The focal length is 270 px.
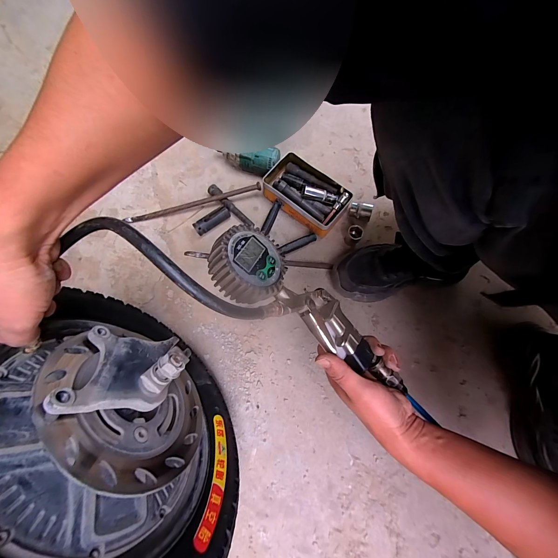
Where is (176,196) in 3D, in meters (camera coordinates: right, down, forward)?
(-0.227, -0.181, 0.594)

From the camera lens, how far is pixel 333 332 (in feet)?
1.014

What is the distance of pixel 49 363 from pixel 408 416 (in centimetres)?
35.2

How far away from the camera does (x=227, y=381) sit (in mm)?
485

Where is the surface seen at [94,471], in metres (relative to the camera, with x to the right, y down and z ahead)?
(-0.145, 0.151, 0.212)

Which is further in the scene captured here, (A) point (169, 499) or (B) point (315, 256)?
(B) point (315, 256)

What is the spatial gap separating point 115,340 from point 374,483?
45.6cm

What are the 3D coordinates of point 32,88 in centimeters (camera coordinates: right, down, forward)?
(-60.0, -46.5, 65.5)

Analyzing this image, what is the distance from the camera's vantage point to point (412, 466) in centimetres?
26.4

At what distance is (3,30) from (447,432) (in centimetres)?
127.4

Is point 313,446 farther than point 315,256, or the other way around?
point 315,256

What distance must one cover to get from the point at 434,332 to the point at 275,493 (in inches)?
15.84

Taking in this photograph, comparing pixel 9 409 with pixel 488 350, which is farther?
pixel 488 350

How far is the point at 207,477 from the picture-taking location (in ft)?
1.076

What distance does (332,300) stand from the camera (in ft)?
1.045

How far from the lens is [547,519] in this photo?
220 mm

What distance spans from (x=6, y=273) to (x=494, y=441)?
2.262 ft

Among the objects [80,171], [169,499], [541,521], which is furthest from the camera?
[169,499]

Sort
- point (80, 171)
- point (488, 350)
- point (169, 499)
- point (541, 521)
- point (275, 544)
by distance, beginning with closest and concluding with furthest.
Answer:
point (80, 171) → point (541, 521) → point (169, 499) → point (275, 544) → point (488, 350)

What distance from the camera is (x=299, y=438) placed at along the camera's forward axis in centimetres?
46.1

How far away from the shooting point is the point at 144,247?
194 mm

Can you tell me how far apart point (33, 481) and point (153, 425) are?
9.2 centimetres

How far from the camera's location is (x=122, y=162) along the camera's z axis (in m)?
0.188
